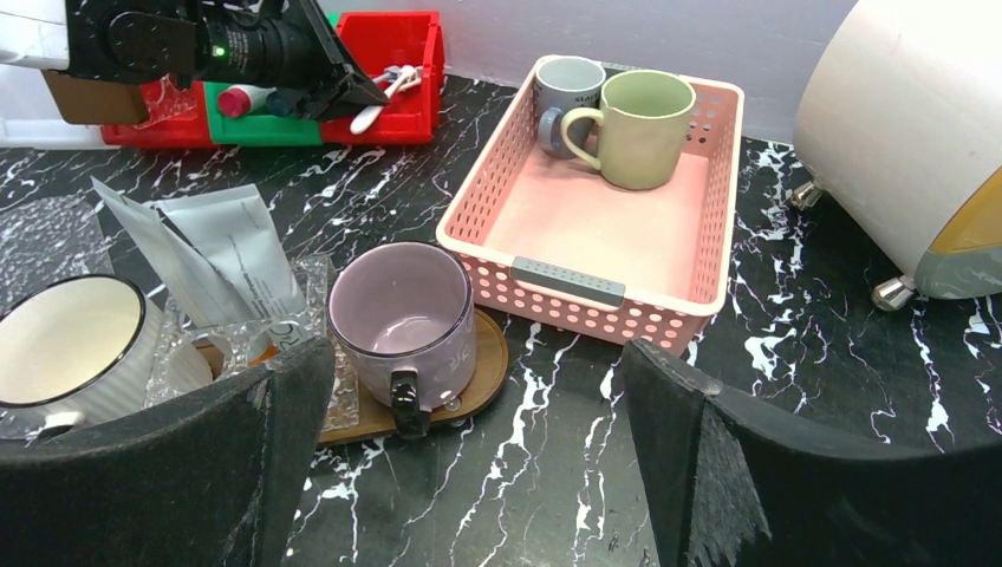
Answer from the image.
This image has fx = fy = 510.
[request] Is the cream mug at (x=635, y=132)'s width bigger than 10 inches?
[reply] Nope
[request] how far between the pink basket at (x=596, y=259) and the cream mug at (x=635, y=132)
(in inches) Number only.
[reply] 4.8
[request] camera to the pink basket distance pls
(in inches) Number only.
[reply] 18.5
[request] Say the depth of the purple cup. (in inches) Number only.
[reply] 14.5
